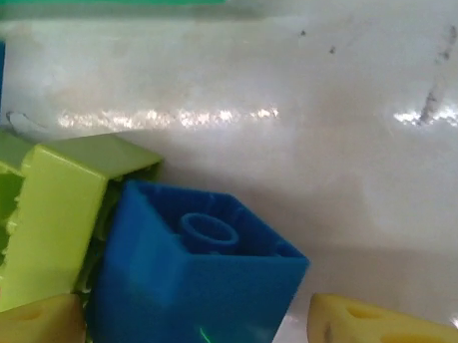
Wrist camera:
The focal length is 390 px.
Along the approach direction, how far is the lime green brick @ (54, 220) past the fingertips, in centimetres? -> Roughly 0.6 centimetres.
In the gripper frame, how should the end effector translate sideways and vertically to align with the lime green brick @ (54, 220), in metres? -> Move 0.032 metres left and 0.023 metres up.
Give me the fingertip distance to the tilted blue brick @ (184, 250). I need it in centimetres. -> 3.0 centimetres, roughly.
